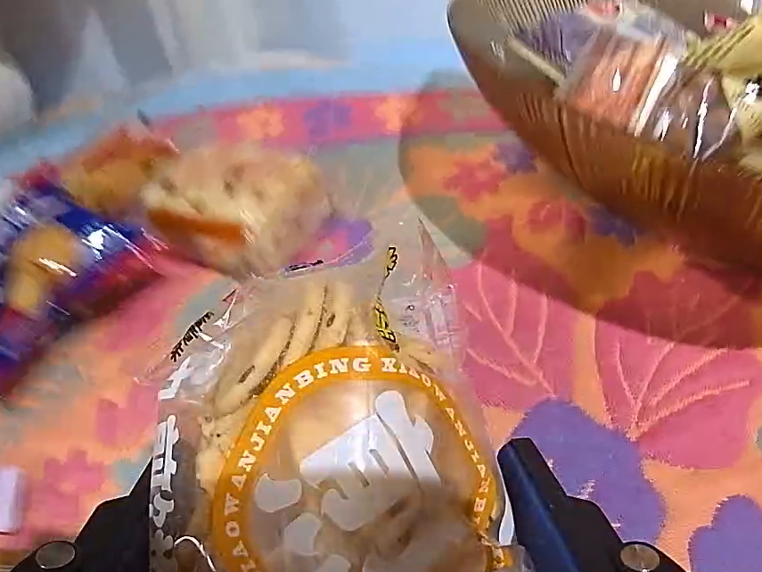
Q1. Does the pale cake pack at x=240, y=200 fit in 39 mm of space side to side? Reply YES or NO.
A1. NO

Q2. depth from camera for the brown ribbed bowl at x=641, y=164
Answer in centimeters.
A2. 13.9 cm

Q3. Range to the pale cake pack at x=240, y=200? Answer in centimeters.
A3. 20.6 cm

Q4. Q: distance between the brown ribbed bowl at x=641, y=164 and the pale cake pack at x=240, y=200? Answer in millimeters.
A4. 143 mm

